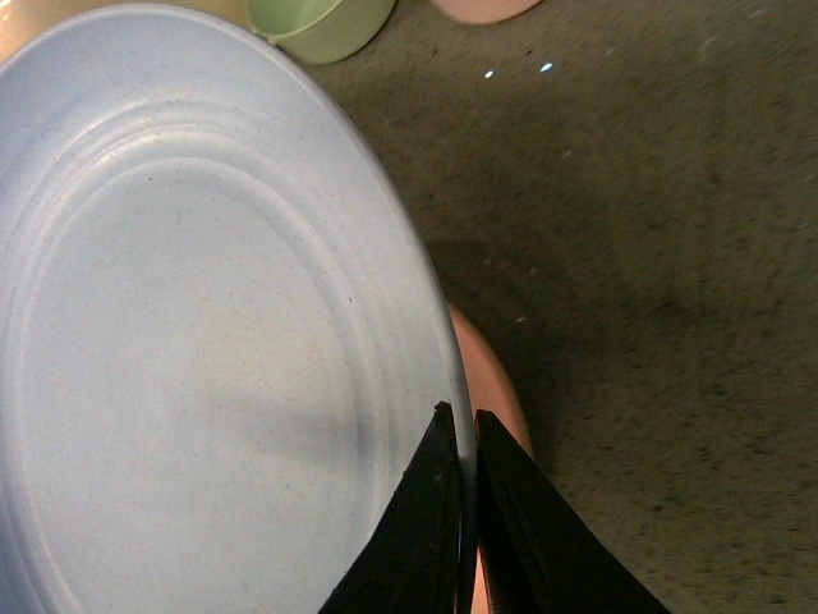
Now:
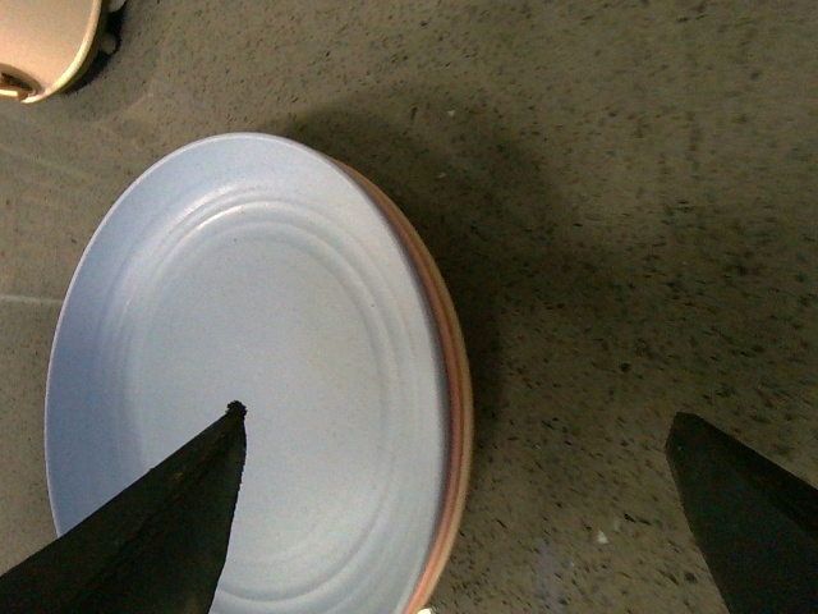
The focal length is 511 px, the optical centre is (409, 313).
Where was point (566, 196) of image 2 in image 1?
[624, 363]
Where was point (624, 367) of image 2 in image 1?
[658, 509]
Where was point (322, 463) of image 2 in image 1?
hidden
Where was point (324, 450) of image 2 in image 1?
hidden
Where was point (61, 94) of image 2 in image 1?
hidden
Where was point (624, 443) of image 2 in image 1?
[652, 571]
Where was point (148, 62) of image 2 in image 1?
hidden
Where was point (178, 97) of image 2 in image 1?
hidden
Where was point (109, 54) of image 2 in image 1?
hidden
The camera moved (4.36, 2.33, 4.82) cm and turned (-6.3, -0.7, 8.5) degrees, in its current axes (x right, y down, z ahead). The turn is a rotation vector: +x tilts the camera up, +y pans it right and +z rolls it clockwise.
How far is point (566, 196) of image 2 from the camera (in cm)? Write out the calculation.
Match in image 1: (624, 363)
Lens distortion: small
Corrected for the turn = (624, 363) rotated by (6.3, 0.7, -8.5) degrees = (632, 274)
Parallax in y = 274 - 196 = 78 px
Pixels from centre = 274 - 313 = -39 px
Depth = (focal length * move down - pixels from centre * move ahead) / parallax = (511 * 2.33 - (-39) * 4.82) / 78 = (1190.63 - (-187.98)) / 78 = 1378.61 / 78 = 17.7 cm
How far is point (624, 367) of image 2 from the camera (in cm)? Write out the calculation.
Match in image 1: (658, 509)
Lens distortion: small
Corrected for the turn = (658, 509) rotated by (6.3, 0.7, -8.5) degrees = (679, 410)
Parallax in x = 679 - 624 = 55 px
Pixels from centre = 679 - 409 = 270 px
Depth = (focal length * move right - pixels from centre * move ahead) / parallax = (511 * 4.36 - 270 * 4.82) / 55 = (2227.96 - 1301.4) / 55 = 926.56 / 55 = 16.8 cm
